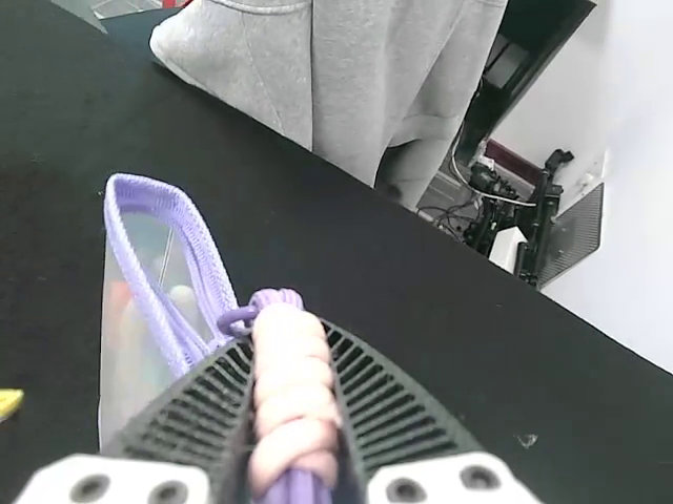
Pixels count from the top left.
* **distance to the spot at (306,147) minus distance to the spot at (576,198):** -81.3 cm
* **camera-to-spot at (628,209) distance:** 109.7 cm
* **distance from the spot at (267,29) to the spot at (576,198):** 118.0 cm
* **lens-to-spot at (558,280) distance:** 115.1 cm
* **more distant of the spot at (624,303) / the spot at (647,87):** The spot at (647,87)
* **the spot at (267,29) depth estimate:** 48.8 cm
